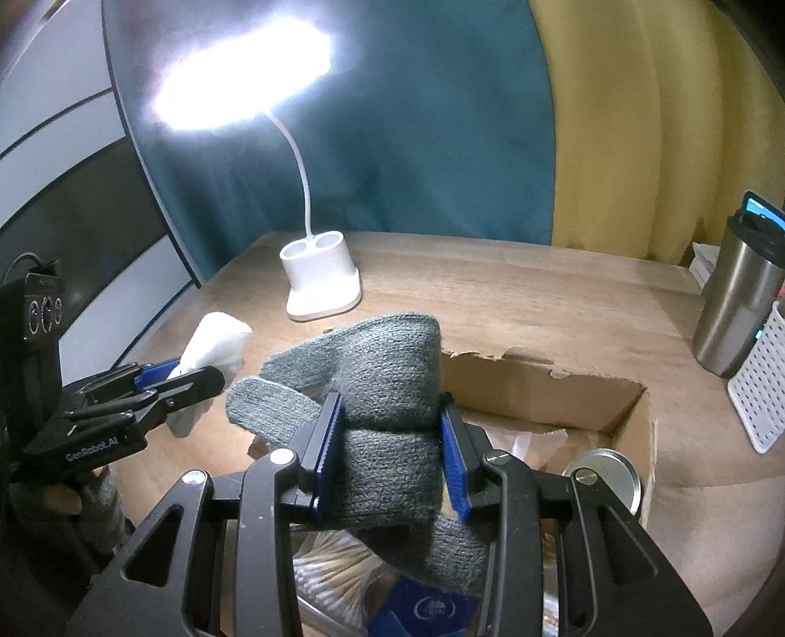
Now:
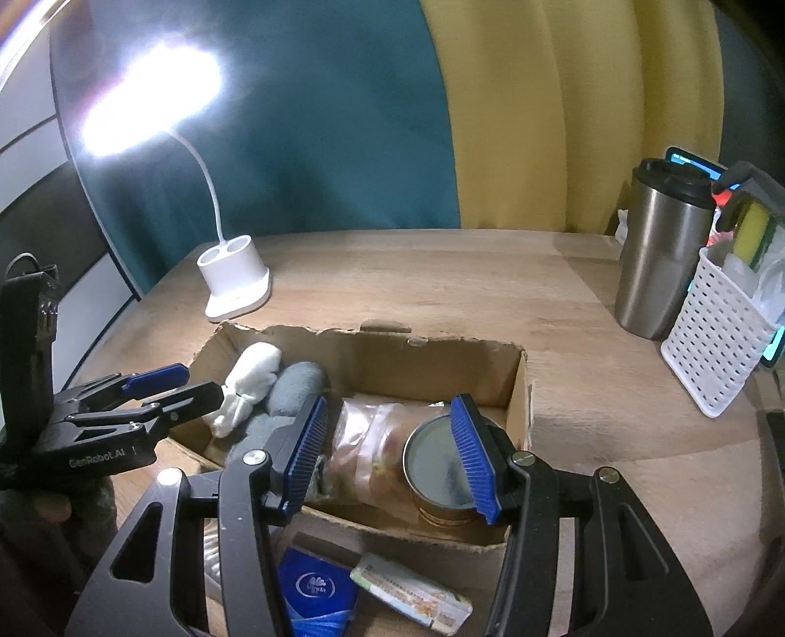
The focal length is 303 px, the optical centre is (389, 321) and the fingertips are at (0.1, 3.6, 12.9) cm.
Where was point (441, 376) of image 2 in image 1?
[562, 403]
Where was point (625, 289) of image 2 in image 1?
[704, 329]
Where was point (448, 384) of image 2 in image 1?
[565, 411]
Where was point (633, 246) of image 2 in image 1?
[716, 290]
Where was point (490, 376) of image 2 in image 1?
[608, 407]
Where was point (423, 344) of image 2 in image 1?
[564, 376]
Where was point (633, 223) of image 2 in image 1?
[721, 269]
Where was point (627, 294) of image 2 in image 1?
[706, 334]
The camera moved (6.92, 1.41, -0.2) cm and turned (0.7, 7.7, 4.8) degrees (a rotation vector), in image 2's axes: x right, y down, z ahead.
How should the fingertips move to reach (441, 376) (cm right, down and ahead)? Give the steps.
In image 1: (562, 403)
Lens distortion: too large to triangulate
Depth by eye ≈ 20.6 cm
Right of the camera ≈ 3.7 cm
Down from the camera ≈ 3.9 cm
Offset = (right, down, depth) - fingertips = (3.7, 3.9, 20.6) - (0.1, 3.6, 12.9) = (3.6, 0.3, 7.7) cm
If I closed now, would that point be between the fingertips? no
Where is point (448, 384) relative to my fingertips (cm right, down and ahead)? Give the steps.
In image 1: (565, 411)
Lens distortion: too large to triangulate
Depth by eye ≈ 20.9 cm
Right of the camera ≈ 4.2 cm
Down from the camera ≈ 4.5 cm
Offset = (right, down, depth) - fingertips = (4.2, 4.5, 20.9) - (0.1, 3.6, 12.9) = (4.1, 0.9, 8.0) cm
If I closed now, would that point be between the fingertips? no
